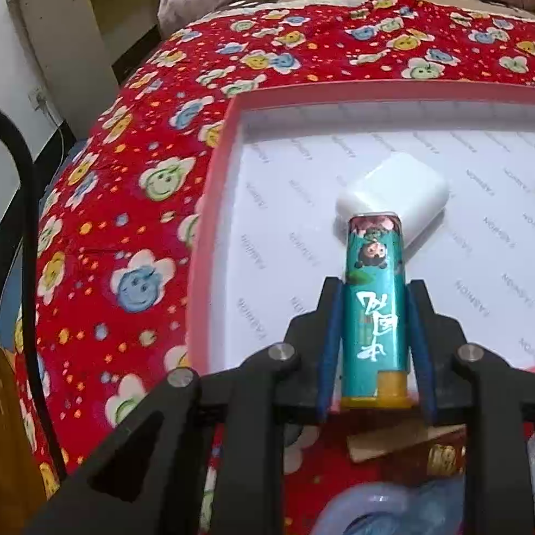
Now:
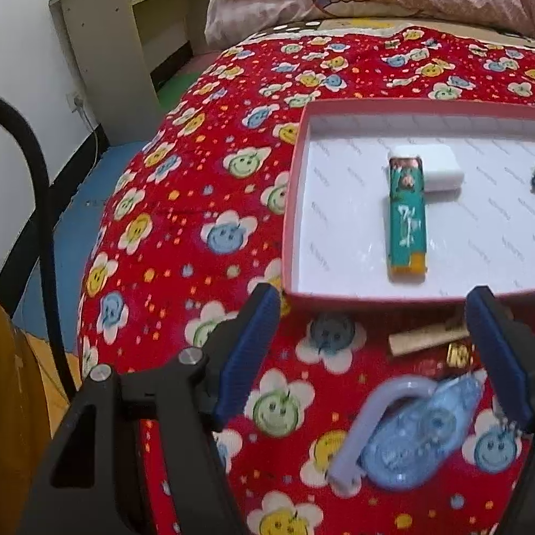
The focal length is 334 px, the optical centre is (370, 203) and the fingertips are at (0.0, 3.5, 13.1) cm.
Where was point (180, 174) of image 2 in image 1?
[94, 198]
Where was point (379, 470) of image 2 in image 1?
out of view
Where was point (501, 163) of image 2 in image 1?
[499, 164]
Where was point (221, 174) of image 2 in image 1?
[137, 197]
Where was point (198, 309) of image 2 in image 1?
[115, 383]
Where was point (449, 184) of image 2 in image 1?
[430, 212]
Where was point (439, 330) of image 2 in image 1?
[414, 429]
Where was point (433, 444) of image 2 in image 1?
out of view
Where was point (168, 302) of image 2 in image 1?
[84, 372]
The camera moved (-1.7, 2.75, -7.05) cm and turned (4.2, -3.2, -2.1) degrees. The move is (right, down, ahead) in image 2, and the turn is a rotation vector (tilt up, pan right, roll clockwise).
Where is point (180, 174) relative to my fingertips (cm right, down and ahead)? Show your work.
In image 1: (94, 198)
Lens distortion: too large to triangulate
Depth by eye ≈ 25.4 cm
Right of the camera ≈ -16.4 cm
Down from the camera ≈ -2.5 cm
From the fingertips = (right, down, depth) - fingertips = (-16.4, -2.5, 25.4) - (0.0, 3.5, 13.1) = (-16.4, -6.0, 12.3) cm
Between the fingers? no
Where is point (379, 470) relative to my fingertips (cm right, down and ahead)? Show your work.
In image 1: out of view, so can't triangulate
Depth by eye ≈ 12.7 cm
Right of the camera ≈ 0.4 cm
Down from the camera ≈ 13.3 cm
From the fingertips = (right, down, depth) - fingertips = (0.4, 13.3, 12.7) - (0.0, 3.5, 13.1) = (0.4, 9.8, -0.4) cm
Between the fingers? no
